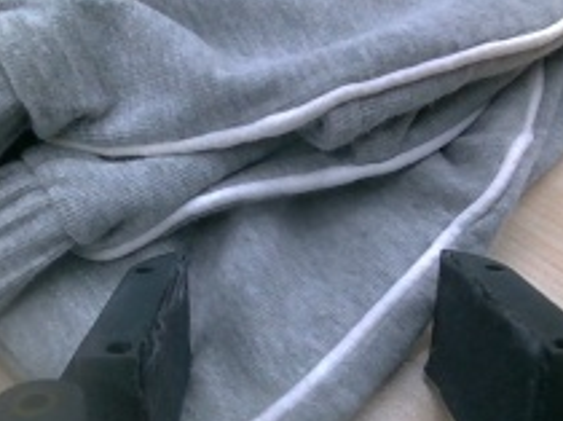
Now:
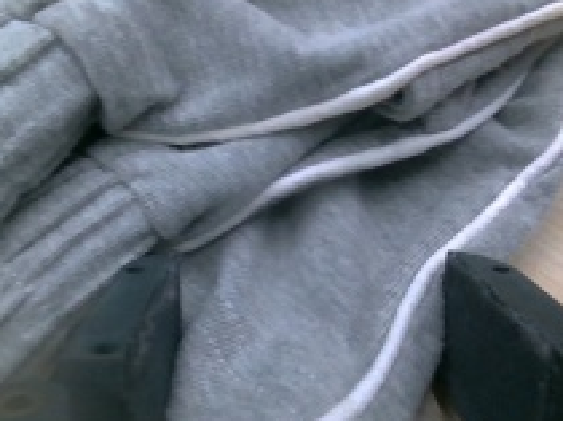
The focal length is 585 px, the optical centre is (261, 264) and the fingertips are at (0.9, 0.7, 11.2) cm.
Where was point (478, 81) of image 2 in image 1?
[417, 116]
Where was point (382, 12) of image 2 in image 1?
[325, 40]
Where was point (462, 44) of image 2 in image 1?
[386, 78]
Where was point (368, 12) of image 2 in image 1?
[311, 39]
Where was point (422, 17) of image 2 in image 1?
[345, 49]
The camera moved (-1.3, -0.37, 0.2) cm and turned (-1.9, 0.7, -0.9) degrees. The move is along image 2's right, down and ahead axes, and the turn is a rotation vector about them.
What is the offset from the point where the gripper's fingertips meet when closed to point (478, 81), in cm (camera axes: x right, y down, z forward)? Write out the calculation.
Match in image 1: (417, 116)
Lens distortion: small
With the camera's turn undone = (417, 116) rotated by (1.9, -0.7, 0.9) degrees = (413, 98)
Parallax in x = 413 - 478 = -65 px
Pixels from centre = 413 - 261 = 152 px
Depth = (focal length * move right - pixels from centre * move ahead) / parallax = (585 * (-1.3) - 152 * 0.2) / (-65) = (-760.5 - 30.4) / (-65) = -790.9 / (-65) = 12.2 cm
Right of the camera = (x - centre x) * depth / focal length = (478 - 261) * 12.2 / 585 = 4.5 cm
Down from the camera = (y - centre y) * depth / focal length = (81 - 264) * 12.2 / 585 = -3.8 cm
From the fingertips = (right, down, depth) - fingertips = (4.5, -3.8, 12.2) - (0.9, 0.7, 11.2) = (3.6, -4.5, 1.0) cm
Between the fingers? no
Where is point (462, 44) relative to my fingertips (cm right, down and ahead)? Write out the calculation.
Match in image 1: (386, 78)
Lens distortion: small
With the camera's turn undone = (386, 78) rotated by (1.9, -0.7, 0.9) degrees = (383, 59)
Parallax in x = 383 - 462 = -79 px
Pixels from centre = 383 - 261 = 122 px
Depth = (focal length * move right - pixels from centre * move ahead) / parallax = (585 * (-1.3) - 122 * 0.2) / (-79) = (-760.5 - 24.4) / (-79) = -784.9 / (-79) = 9.9 cm
Right of the camera = (x - centre x) * depth / focal length = (462 - 261) * 9.9 / 585 = 3.4 cm
Down from the camera = (y - centre y) * depth / focal length = (44 - 264) * 9.9 / 585 = -3.7 cm
From the fingertips = (right, down, depth) - fingertips = (3.4, -3.7, 9.9) - (0.9, 0.7, 11.2) = (2.5, -4.4, -1.3) cm
Between the fingers? no
